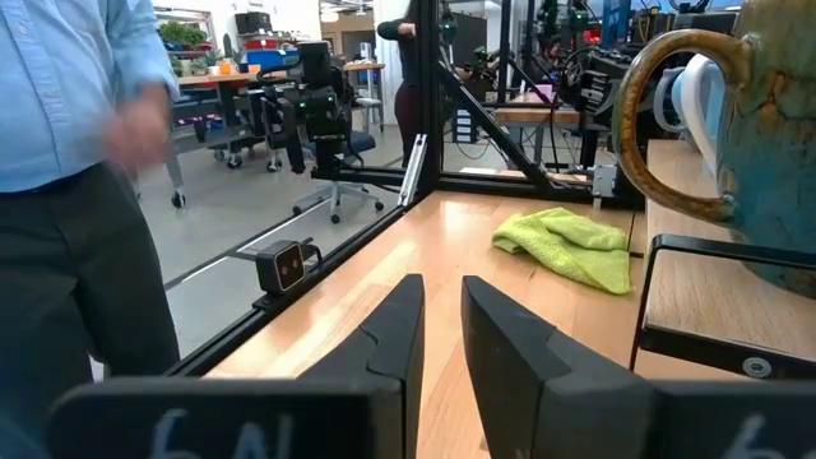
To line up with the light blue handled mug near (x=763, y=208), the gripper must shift right.
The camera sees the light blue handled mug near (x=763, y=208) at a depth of 16.4 cm.
